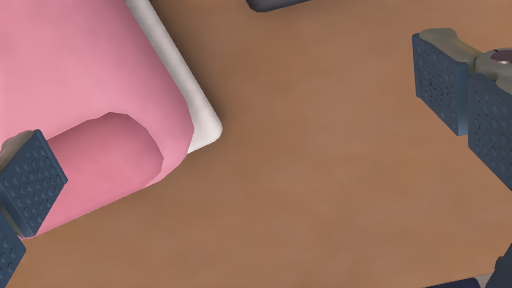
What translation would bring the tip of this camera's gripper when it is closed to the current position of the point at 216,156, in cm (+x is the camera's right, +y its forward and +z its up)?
(-2.1, 18.4, -2.2)

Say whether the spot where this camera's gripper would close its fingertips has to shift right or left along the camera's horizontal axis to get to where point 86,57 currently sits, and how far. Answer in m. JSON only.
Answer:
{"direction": "left", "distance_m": 0.076}

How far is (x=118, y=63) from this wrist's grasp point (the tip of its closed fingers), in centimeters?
9.9

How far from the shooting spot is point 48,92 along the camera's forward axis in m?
0.23

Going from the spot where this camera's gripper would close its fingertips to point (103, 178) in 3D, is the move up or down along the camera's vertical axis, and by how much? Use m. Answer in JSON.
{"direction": "down", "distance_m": 0.031}

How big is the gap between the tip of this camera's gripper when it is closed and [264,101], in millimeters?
165

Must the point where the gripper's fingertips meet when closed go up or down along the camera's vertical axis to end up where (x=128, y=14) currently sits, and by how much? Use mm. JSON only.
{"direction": "up", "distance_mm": 60}

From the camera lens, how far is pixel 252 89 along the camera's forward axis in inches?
12.89

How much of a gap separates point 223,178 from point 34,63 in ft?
0.58

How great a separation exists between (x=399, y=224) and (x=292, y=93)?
0.530 feet

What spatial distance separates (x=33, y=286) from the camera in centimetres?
41.2

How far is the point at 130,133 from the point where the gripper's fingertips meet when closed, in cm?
9.6

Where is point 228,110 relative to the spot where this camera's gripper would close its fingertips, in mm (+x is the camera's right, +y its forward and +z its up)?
(-10, 165, 13)

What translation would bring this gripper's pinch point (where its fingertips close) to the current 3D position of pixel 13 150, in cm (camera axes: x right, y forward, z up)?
(-7.3, -1.5, -1.4)

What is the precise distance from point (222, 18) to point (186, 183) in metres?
0.14

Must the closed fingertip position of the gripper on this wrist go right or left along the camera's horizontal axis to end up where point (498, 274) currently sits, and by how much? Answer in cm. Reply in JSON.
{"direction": "right", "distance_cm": 4.7}

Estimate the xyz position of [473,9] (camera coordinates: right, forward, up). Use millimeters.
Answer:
(147, 307, 91)

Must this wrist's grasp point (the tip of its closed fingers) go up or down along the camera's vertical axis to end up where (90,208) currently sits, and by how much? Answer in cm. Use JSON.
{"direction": "down", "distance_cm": 5.1}

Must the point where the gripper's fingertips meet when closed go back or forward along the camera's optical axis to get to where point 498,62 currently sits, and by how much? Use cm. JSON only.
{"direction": "back", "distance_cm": 4.7}

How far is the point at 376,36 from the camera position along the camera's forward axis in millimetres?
313
